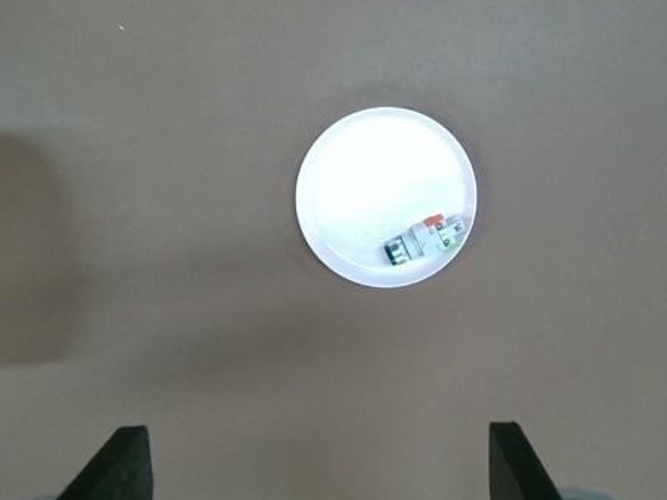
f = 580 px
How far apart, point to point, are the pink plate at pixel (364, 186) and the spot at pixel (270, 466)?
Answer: 336mm
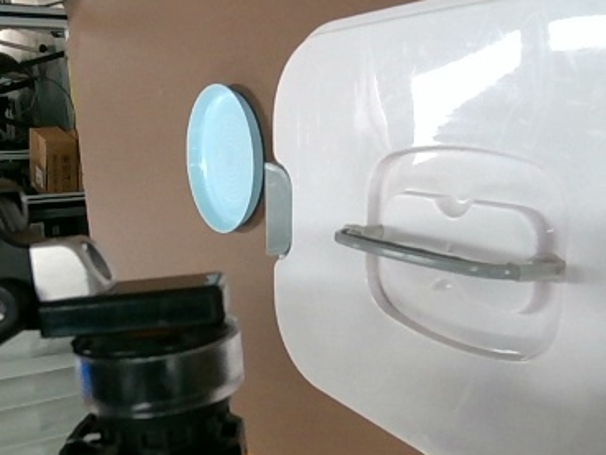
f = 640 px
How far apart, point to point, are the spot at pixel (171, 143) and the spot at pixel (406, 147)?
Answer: 691mm
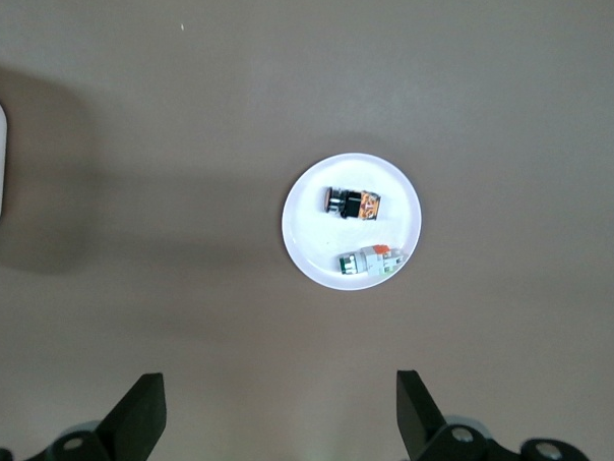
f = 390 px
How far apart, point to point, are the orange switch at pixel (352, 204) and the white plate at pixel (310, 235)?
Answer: 75mm
